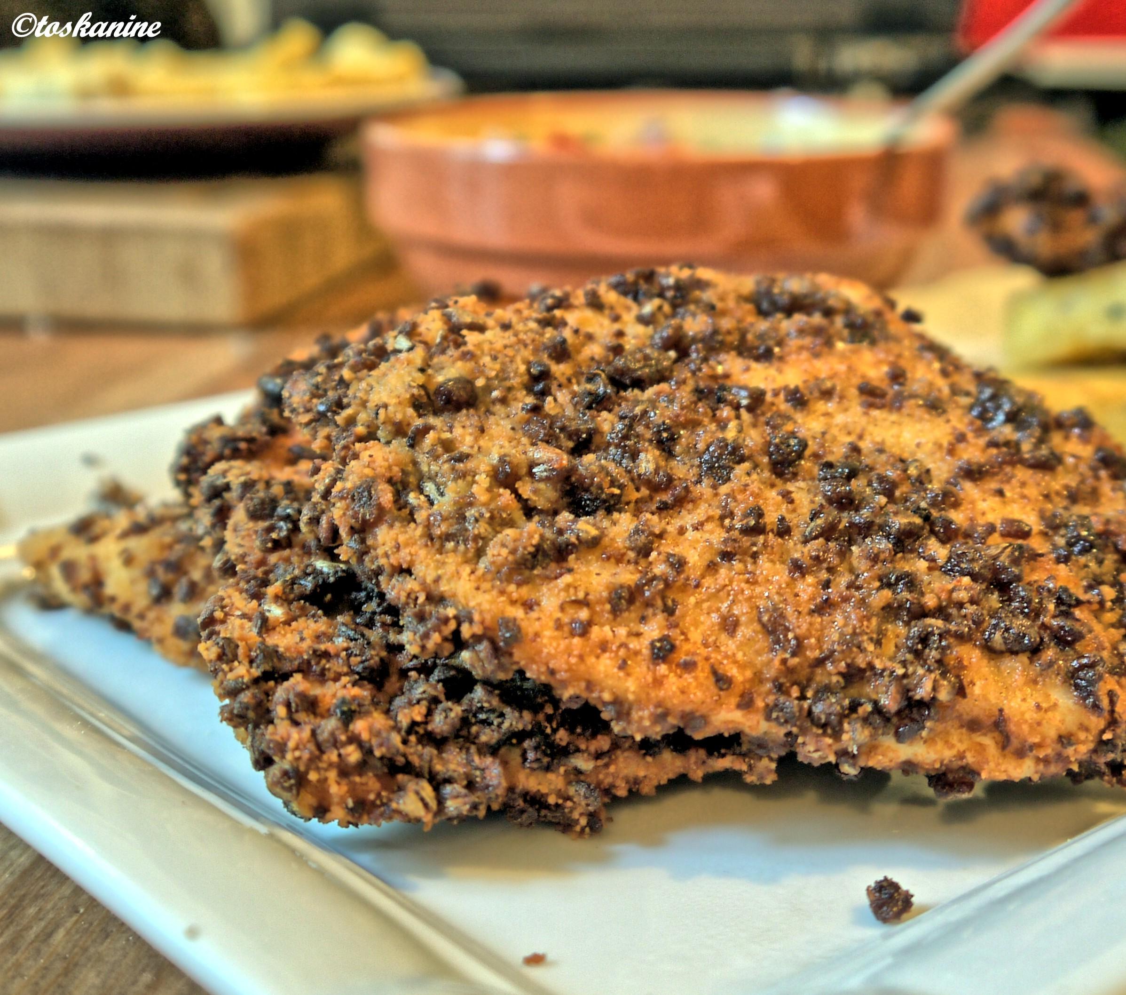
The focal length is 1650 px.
the terracotta bowl distance to camera: 0.425 metres
max dimension of the terracotta bowl: 0.152 metres
